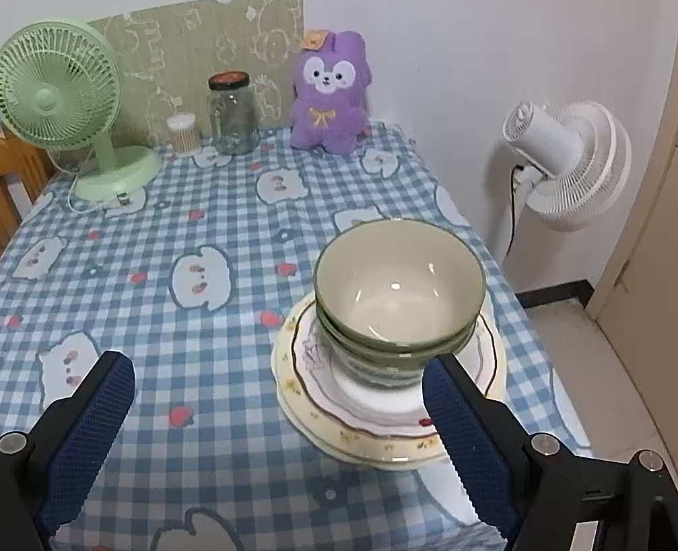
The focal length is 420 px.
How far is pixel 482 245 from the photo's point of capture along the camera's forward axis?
0.536 meters

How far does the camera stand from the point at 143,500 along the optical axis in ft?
0.933

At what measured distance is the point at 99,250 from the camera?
1.686 feet

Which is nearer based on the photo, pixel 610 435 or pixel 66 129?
pixel 66 129

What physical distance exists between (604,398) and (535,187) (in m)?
0.826

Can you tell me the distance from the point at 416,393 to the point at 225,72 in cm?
61.7

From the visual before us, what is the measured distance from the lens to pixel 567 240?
122.5cm

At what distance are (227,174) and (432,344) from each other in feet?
1.682

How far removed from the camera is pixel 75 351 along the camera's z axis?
1.274 ft

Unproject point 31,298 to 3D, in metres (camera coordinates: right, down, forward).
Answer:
(-0.402, 0.037, 0.439)

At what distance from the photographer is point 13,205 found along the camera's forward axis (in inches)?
28.71

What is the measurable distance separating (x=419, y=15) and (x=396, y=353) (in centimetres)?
69.9

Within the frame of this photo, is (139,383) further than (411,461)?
Yes

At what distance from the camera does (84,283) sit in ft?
1.530

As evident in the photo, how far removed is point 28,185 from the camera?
0.686 metres

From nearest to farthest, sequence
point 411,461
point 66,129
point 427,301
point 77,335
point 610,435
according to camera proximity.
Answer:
point 411,461
point 427,301
point 77,335
point 66,129
point 610,435

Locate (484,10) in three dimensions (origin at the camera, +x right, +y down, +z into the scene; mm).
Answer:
(321, -528, 689)

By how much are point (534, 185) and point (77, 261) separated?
2.825 feet

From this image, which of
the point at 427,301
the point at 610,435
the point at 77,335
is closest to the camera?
the point at 427,301

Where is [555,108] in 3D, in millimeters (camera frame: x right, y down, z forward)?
(556, -397, 877)

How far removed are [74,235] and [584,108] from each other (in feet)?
3.292

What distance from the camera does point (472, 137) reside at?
2.936ft

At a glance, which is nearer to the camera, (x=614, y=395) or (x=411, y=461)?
(x=411, y=461)
